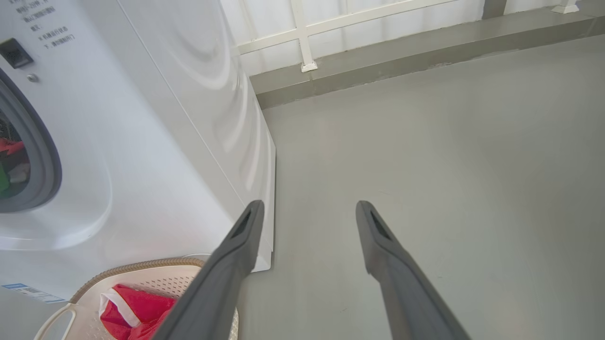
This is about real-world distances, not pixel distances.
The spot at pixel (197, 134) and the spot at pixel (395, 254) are two hundred eighty-four millimetres apart.
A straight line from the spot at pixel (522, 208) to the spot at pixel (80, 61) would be seven hundred eleven millimetres long.
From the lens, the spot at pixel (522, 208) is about four hundred sixty-five millimetres away.
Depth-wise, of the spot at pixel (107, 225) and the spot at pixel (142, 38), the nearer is the spot at pixel (142, 38).
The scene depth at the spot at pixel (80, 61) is one hundred eighty-four millimetres.
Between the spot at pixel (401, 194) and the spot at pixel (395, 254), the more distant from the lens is the spot at pixel (401, 194).
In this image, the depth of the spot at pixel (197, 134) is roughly two hundred ninety-four millimetres.
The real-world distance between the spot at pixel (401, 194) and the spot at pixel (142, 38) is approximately five hundred forty-three millimetres.
